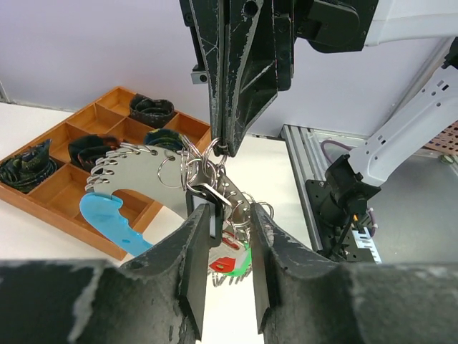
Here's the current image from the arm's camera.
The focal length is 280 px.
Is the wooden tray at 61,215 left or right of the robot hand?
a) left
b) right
a
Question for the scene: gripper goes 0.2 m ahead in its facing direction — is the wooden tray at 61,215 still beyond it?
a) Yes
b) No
b
